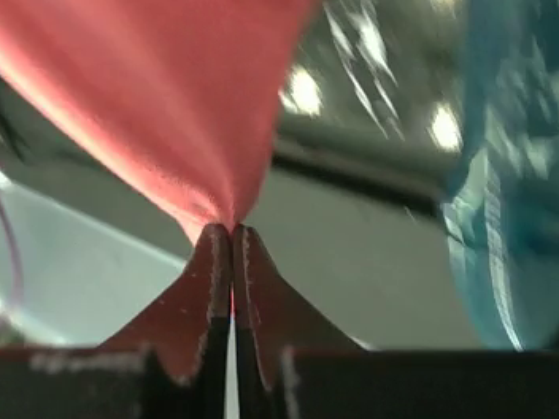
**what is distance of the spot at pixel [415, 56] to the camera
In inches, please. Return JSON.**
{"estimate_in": 8.6}

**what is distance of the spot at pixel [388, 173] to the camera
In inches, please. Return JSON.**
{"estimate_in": 10.5}

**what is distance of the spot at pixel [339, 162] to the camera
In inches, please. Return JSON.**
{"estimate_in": 11.0}

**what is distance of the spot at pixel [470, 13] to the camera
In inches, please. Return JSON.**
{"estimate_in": 7.7}

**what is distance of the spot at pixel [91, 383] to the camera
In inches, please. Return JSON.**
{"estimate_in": 1.3}

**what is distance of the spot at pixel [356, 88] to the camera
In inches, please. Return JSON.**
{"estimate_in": 9.6}

